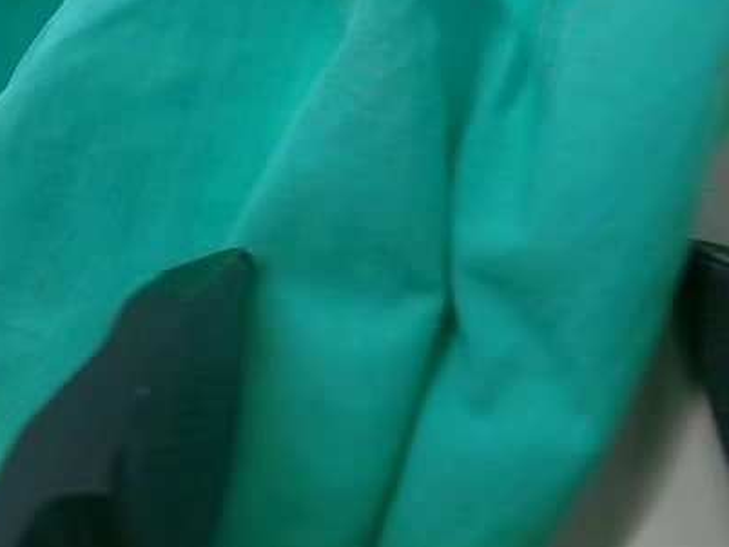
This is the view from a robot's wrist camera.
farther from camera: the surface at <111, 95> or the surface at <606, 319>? the surface at <111, 95>
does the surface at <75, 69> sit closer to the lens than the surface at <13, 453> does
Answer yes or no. no
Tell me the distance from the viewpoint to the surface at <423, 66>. 9.4 centimeters
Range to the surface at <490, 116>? 9.6 centimeters
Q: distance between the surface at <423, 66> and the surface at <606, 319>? 4.0 centimeters
